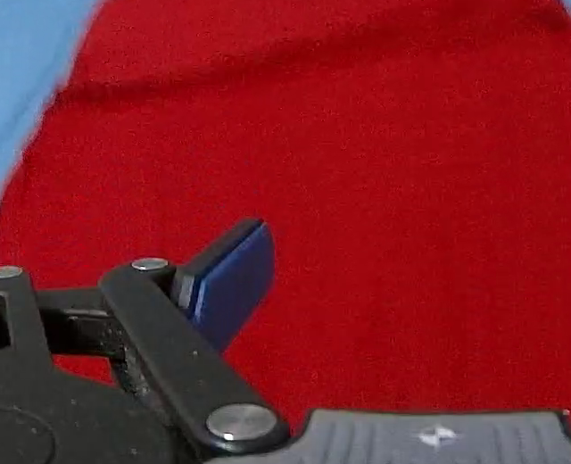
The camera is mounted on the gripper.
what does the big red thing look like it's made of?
It looks like soft woven or knit fabric.
I'm trying to tell which is farther from the camera, the point at (550, 138) or the red garment at pixel (354, 103).
red garment at pixel (354, 103)
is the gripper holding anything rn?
No, nothing is visible in its grip.
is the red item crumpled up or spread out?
Spread out, with a slight crease
